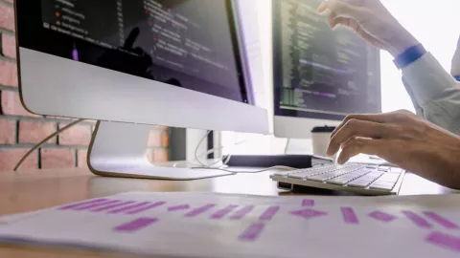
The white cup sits 1.44 m from the camera.
